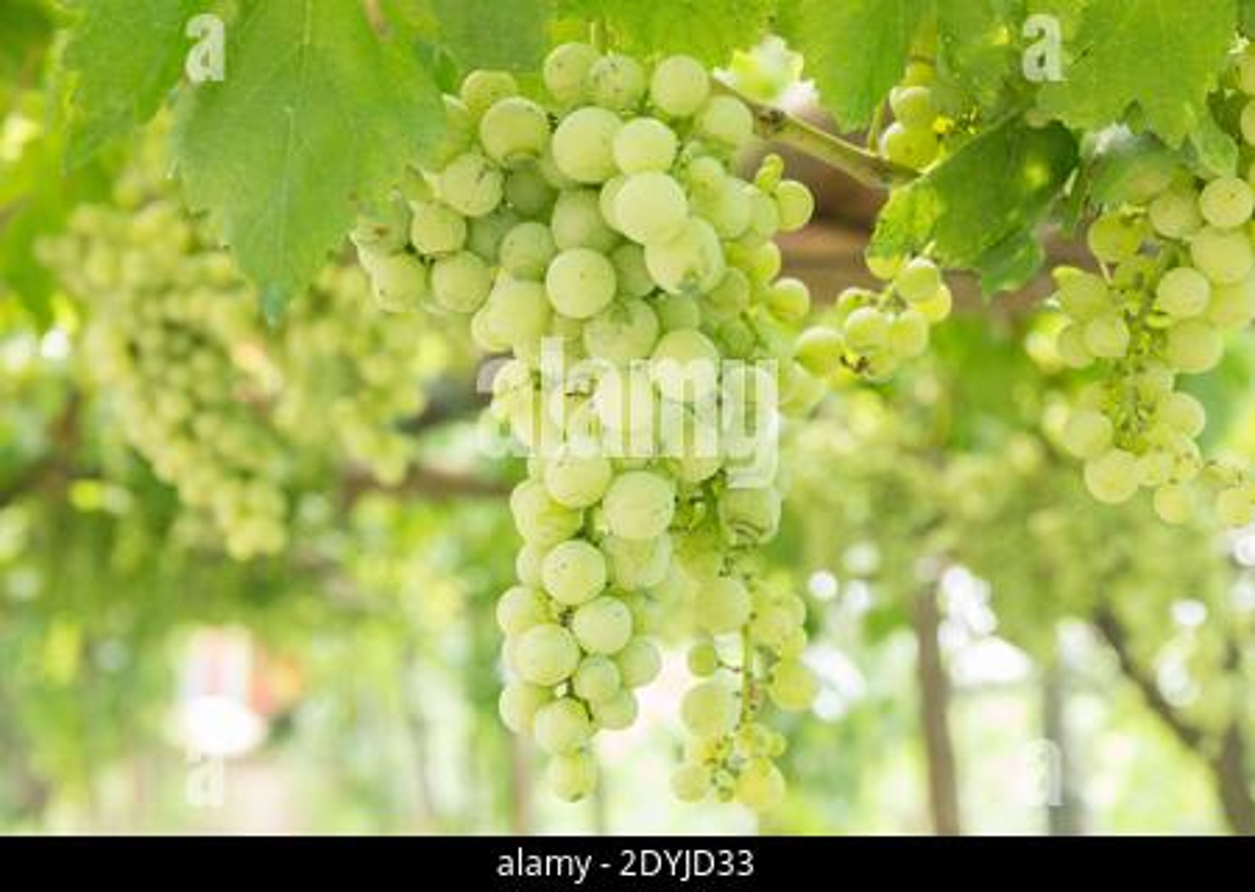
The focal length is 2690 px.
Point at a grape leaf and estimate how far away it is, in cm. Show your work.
Location: (983, 202)
Endpoints: (882, 255), (1075, 146)
Size in the image = sqrt((1075 - 882)^2 + (255 - 146)^2) = 222 px
Physical size: about 5.8 cm
Distance = focal length * physical size / size in the image = 2690 * 5.8 / 222 = 70.3 cm
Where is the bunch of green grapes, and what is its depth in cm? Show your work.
Location: (623, 391)
Endpoints: (567, 45), (690, 798)
Size in the image = sqrt((690 - 567)^2 + (798 - 45)^2) = 763 px
Physical size: about 18.0 cm
Distance = focal length * physical size / size in the image = 2690 * 18.0 / 763 = 63.5 cm
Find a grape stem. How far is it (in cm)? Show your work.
Location: (821, 143)
Endpoints: (715, 85), (904, 182)
Size in the image = sqrt((904 - 715)^2 + (182 - 85)^2) = 212 px
Physical size: about 5.8 cm
Distance = focal length * physical size / size in the image = 2690 * 5.8 / 212 = 73.6 cm
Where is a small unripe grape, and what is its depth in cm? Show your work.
Location: (587, 146)
Endpoints: (578, 182), (592, 107)
Size in the image = sqrt((592 - 578)^2 + (182 - 107)^2) = 76 px
Physical size: about 1.8 cm
Distance = focal length * physical size / size in the image = 2690 * 1.8 / 76 = 63.7 cm
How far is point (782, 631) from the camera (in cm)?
67.6
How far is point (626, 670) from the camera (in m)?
0.628
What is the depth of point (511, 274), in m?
0.638
